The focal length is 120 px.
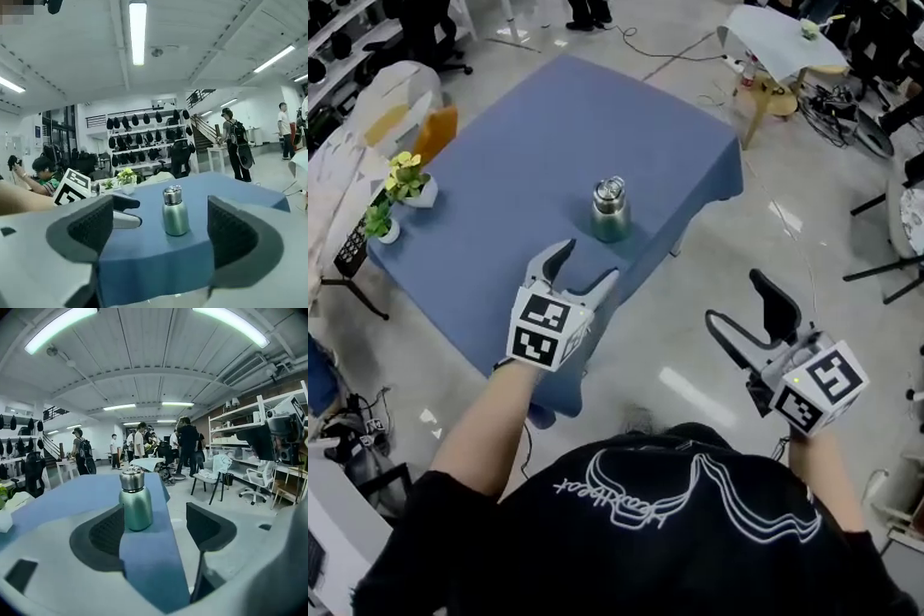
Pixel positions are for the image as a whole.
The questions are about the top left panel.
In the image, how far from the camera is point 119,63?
2132mm

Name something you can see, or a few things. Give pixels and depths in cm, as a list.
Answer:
- bottle [174, 217]: 32.4 cm

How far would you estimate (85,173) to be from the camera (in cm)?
281.0

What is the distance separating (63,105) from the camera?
10.095ft

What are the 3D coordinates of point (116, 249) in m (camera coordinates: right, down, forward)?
(-0.104, 0.268, 0.303)

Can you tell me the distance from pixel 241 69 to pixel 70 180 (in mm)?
4544

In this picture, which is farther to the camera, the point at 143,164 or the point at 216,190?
the point at 143,164

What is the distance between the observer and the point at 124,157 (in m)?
2.70

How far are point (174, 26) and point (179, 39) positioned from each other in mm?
324

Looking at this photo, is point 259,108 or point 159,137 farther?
point 259,108

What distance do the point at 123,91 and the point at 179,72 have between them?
161.4 centimetres

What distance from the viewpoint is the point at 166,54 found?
2.07m

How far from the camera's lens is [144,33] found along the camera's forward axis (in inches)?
45.55

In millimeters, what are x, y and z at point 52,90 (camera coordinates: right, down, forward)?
(-2503, -1465, 2276)

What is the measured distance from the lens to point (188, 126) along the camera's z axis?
9.360 feet

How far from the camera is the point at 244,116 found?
4.39 m

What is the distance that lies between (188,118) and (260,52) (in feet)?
8.51
